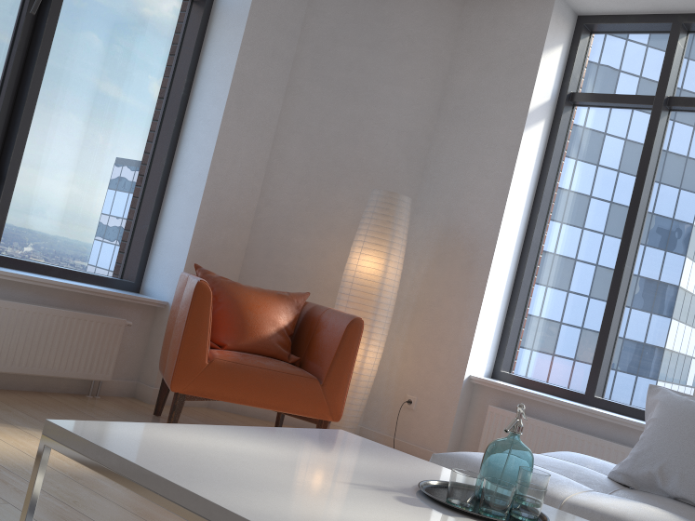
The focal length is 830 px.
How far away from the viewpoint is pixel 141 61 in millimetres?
4990

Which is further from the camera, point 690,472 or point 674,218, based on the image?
point 674,218

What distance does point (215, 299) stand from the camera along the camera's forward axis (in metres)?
4.32

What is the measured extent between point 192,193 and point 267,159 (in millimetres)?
570

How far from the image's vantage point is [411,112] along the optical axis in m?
5.39

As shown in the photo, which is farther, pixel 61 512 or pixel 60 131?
pixel 60 131

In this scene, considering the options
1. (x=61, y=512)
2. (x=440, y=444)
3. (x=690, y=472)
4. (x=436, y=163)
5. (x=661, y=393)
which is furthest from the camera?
(x=436, y=163)

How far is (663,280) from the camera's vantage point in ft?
15.7

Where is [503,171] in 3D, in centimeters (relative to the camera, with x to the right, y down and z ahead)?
(96, -54, 504)

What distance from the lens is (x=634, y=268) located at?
4.90 m

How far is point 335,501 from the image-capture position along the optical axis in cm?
171

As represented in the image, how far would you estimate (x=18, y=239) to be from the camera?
14.9ft

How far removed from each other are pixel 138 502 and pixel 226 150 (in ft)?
8.50

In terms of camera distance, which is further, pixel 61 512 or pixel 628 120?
pixel 628 120

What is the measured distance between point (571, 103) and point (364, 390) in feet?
7.51

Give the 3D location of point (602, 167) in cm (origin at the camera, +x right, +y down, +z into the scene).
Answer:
(160, -58, 515)

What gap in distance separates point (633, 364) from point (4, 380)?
137 inches

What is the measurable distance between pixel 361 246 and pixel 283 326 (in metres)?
0.79

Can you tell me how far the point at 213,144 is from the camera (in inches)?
194

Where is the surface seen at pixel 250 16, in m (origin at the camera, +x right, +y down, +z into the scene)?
(-0.57, -1.45, 4.97)

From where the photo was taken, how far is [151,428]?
2.00 m

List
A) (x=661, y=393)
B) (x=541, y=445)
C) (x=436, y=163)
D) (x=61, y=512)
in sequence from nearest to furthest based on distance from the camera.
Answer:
(x=61, y=512)
(x=661, y=393)
(x=541, y=445)
(x=436, y=163)

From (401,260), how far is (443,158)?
2.71 ft
